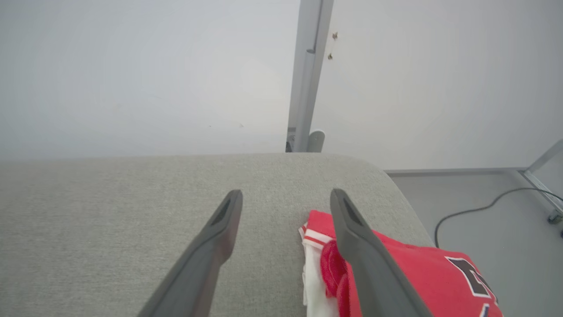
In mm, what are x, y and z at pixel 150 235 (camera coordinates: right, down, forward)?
(-145, 88, 237)

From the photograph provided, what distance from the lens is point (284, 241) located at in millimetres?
252

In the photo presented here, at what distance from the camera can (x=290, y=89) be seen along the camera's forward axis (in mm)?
462

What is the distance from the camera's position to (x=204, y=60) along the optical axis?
0.383 meters

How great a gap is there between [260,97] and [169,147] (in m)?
0.228

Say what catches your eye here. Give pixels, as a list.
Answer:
- single garment [433,268]

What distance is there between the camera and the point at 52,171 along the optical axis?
297mm

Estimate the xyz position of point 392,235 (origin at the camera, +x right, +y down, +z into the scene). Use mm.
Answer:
(141, 101, 274)

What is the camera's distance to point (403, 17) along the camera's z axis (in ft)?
1.458

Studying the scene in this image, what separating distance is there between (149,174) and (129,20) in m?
0.238

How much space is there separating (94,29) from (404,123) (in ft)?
2.384

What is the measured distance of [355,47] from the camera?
1.517 ft

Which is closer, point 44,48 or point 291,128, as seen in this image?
point 44,48

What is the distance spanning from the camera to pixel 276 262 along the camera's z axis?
233mm

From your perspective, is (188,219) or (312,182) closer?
(188,219)

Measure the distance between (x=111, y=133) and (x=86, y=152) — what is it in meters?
0.074

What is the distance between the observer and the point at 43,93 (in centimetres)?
35.3

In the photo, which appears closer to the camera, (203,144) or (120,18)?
(120,18)
